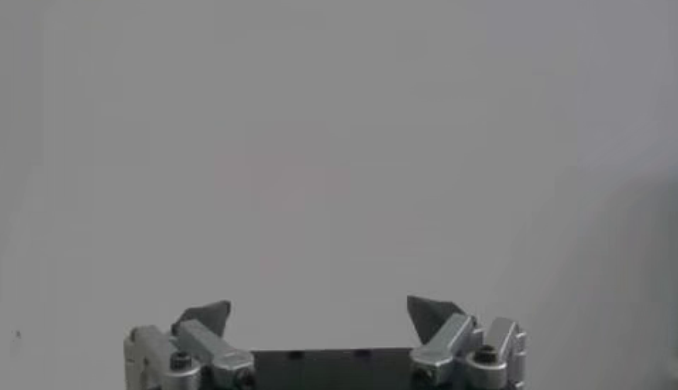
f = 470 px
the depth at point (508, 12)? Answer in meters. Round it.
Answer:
Close to 0.62 m.
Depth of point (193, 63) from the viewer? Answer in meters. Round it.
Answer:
0.56 m or so.
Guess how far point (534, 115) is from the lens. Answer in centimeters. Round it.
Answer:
Roughly 60 cm.
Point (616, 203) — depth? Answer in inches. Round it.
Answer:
Point (616, 203) sits about 24 in away.
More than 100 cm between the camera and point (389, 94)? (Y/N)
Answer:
N
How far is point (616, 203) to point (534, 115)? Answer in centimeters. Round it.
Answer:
Looks like 15 cm.
